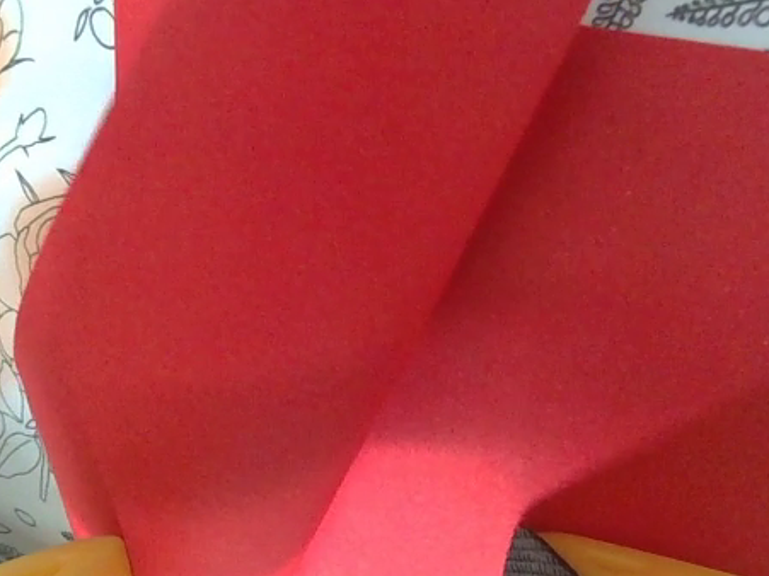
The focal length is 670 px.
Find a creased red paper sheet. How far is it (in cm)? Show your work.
Position in the image: (290, 172)
Endpoints: (86, 158), (420, 329)
Apparent size = √((420 - 86)² + (329 - 158)²) = 375 px
Physical size ≈ 4.6 cm
Distance from the camera = focal length · physical size / apparent size = 670 · 4.6 / 375 = 8.2 cm
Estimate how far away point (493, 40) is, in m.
0.067
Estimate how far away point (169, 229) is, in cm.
8.0
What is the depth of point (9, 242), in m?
0.111
